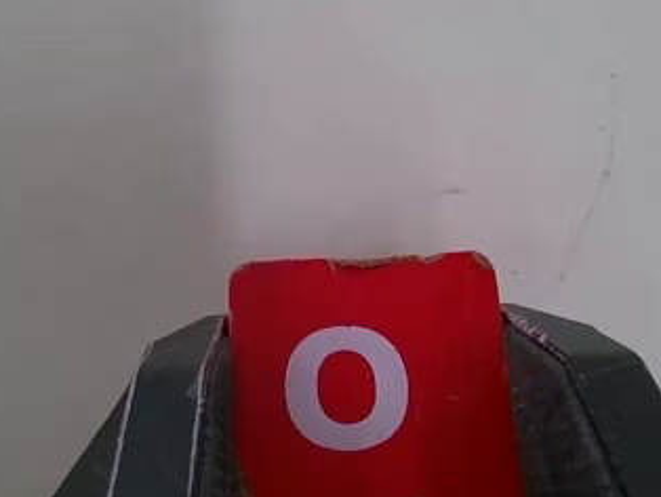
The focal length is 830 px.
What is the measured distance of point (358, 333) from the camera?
9.3cm

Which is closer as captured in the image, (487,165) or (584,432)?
(584,432)

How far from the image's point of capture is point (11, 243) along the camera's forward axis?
10.9 cm

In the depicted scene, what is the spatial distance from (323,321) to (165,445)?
2.9 cm

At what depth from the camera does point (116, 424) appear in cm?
7.2

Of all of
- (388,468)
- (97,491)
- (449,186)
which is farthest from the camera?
(449,186)

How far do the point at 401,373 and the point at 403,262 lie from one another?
0.042ft

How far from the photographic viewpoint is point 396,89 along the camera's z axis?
12.1 cm

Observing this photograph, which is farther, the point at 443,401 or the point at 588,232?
the point at 588,232

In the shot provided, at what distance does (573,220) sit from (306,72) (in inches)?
1.70

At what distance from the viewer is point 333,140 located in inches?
4.62

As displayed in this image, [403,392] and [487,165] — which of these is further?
[487,165]

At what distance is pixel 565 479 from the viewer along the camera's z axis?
0.244 feet

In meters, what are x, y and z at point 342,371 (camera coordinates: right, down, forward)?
(0.001, 0.014, 0.092)

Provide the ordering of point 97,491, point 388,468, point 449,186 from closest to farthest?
1. point 97,491
2. point 388,468
3. point 449,186

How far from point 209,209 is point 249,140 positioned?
11 mm

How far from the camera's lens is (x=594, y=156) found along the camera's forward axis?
122 millimetres

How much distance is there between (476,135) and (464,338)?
1.56 inches

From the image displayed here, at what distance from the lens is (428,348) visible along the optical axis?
9.2cm

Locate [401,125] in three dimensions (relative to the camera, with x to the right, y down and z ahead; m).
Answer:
(0.010, -0.017, 0.120)

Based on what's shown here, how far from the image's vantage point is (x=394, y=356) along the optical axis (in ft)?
0.301

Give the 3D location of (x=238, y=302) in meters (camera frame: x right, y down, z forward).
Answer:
(-0.010, 0.006, 0.094)
